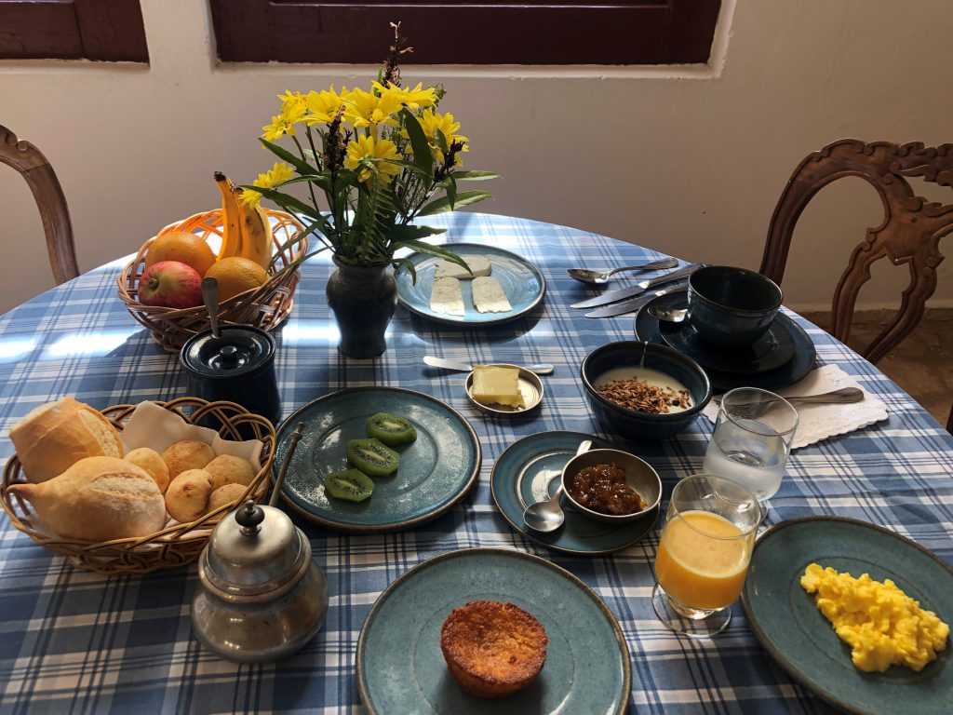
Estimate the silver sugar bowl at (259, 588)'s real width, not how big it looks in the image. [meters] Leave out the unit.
0.108
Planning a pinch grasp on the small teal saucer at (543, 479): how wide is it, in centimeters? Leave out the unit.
15.6
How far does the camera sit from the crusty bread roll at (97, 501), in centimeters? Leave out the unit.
94.5
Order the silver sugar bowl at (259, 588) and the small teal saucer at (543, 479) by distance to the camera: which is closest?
silver sugar bowl
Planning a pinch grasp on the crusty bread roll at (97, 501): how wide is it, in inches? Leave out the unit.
2.9
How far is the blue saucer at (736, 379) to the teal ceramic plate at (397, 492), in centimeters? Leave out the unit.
43.0
